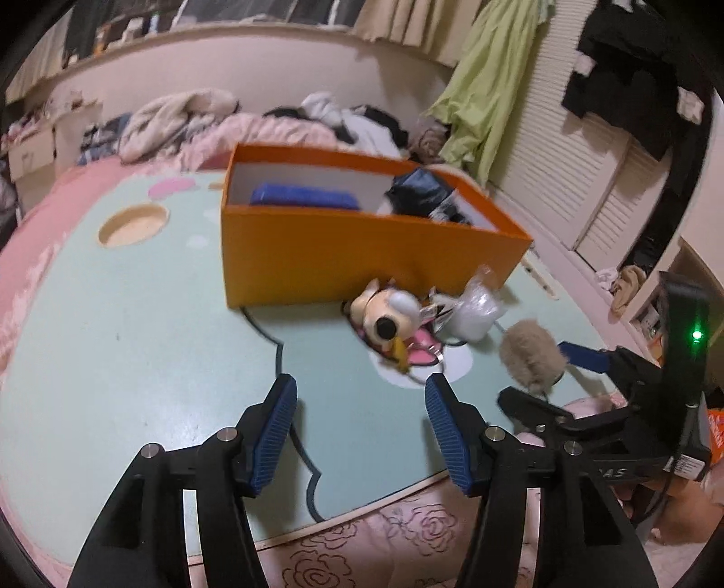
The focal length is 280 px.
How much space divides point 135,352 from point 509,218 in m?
0.310

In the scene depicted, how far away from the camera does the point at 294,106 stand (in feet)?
3.376

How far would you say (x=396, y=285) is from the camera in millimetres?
188

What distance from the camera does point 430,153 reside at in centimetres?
110.3

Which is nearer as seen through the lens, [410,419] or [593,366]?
[410,419]

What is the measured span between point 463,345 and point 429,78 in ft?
5.025

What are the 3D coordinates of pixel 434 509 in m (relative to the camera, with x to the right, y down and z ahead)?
(0.035, 0.097, 0.105)

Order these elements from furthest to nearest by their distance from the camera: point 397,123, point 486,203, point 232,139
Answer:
point 397,123 > point 232,139 > point 486,203

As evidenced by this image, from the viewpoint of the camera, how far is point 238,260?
133mm

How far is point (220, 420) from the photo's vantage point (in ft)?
0.368

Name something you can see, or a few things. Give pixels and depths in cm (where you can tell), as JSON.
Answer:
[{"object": "blue case", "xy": [303, 197], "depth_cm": 13.7}, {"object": "clear plastic bag", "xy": [475, 312]}, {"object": "cream toy keychain", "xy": [388, 317], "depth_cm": 15.5}, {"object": "black bag", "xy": [425, 193], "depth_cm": 19.9}, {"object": "mint table", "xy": [136, 339], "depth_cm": 12.3}, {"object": "orange box", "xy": [362, 253], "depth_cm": 15.5}]

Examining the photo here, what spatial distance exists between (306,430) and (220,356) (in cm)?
6.1

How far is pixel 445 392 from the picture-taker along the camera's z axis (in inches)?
3.96

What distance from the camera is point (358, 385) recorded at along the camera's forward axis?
147 mm

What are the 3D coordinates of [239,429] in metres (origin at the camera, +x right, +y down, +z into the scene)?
(-0.039, 0.039, 0.077)

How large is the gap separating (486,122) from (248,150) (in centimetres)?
100.1

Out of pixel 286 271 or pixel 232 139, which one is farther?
pixel 232 139

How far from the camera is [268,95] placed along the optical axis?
95.4 centimetres
